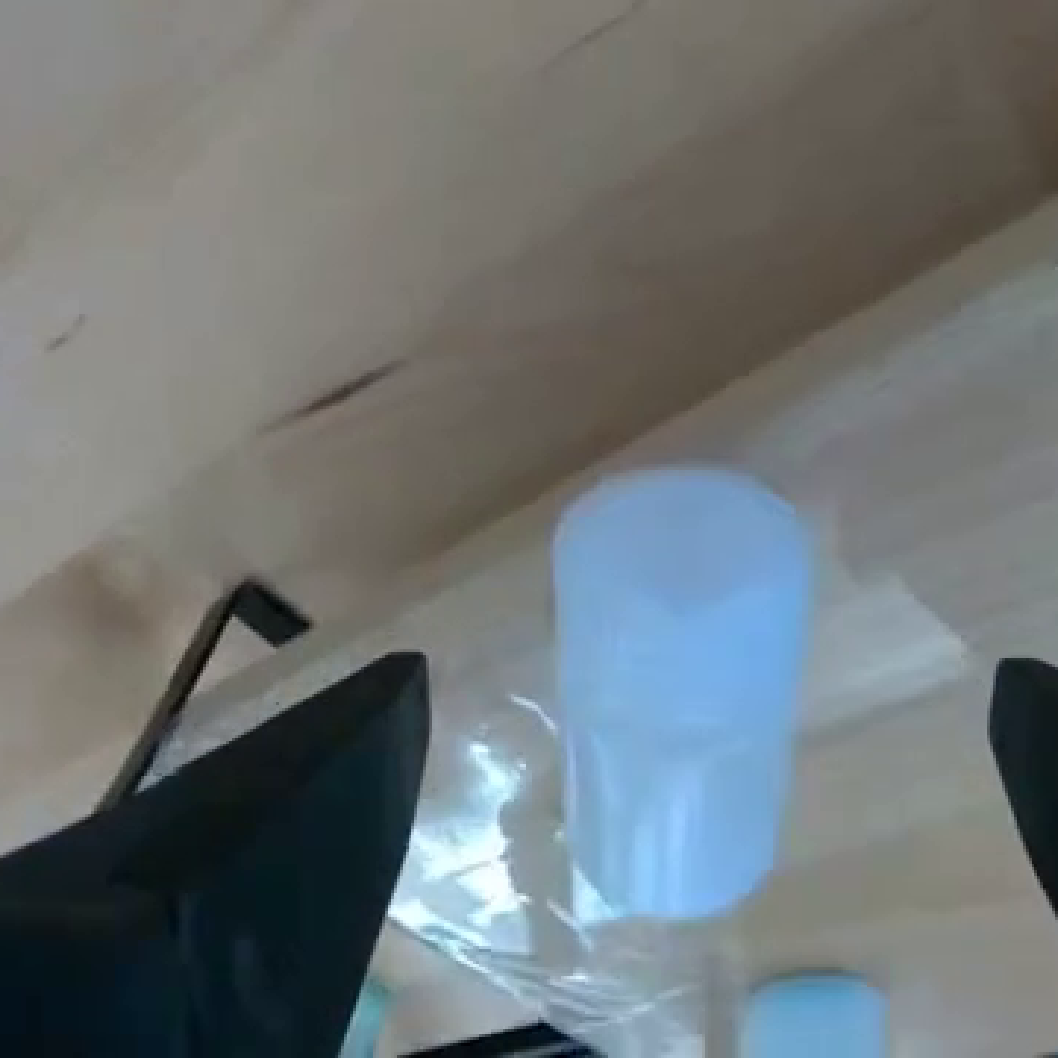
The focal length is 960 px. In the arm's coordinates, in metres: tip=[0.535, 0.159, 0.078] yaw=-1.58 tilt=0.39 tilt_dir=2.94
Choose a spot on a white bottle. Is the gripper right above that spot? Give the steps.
White bottle: at (680, 542)
Where the gripper would land: (721, 622)
Offset right in the image ~ -0.006 m
Offset up in the image ~ 0.007 m
Image right, in the arm's axes = (cos(yaw), sin(yaw)) = (cos(-1.58), sin(-1.58)) = (-0.009, -1.000)
Image up, in the arm's axes = (-sin(yaw), cos(yaw)) = (1.000, -0.009)
Move = offset right * image right + offset up * image up = -0.006 * (-0.009, -1.000) + 0.007 * (1.000, -0.009) = (0.007, 0.006) m
New position = tip + move = (0.535, 0.159) + (0.007, 0.006) = (0.542, 0.165) m
Distance to move = sqrt(0.007**2 + 0.006**2) = 0.009 m
Lined up (within 0.02 m)? 0.009 < 0.02, so yes
